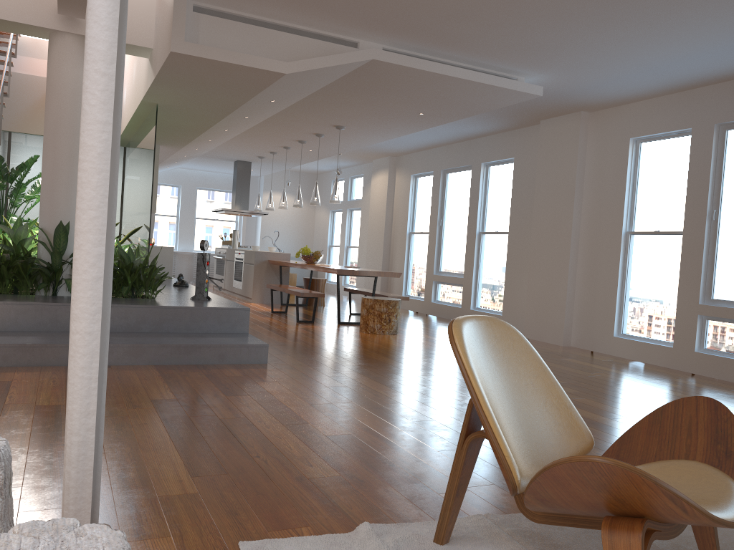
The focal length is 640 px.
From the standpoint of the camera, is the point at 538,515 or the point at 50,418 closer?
the point at 538,515

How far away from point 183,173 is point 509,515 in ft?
43.4

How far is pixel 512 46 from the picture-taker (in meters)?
5.26

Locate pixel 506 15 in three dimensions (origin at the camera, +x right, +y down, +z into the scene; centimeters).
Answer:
(101, -189, 462)

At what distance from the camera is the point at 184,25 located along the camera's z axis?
15.2 ft

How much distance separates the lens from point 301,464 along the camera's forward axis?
2.68 m

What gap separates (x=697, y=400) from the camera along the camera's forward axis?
1970 millimetres

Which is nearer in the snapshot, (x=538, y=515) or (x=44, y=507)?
(x=538, y=515)

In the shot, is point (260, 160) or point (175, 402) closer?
point (175, 402)

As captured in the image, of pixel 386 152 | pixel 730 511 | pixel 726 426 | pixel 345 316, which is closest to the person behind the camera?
pixel 730 511

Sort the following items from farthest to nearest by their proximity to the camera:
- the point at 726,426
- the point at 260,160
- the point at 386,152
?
the point at 260,160
the point at 386,152
the point at 726,426

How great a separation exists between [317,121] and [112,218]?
20.9 feet

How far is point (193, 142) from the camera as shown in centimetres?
881

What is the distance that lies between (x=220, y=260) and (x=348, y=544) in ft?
35.2

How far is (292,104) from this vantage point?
711 cm

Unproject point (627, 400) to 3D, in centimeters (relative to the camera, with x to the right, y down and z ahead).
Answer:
(184, 89, 449)

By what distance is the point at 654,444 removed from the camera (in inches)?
75.6

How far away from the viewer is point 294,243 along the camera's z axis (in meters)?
14.9

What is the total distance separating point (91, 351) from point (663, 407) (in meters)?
1.74

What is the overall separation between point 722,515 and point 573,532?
0.82 m

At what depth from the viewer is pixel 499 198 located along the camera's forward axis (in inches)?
352

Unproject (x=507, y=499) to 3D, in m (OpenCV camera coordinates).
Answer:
(0.54, 0.86, 2.44)

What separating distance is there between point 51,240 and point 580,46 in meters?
4.66
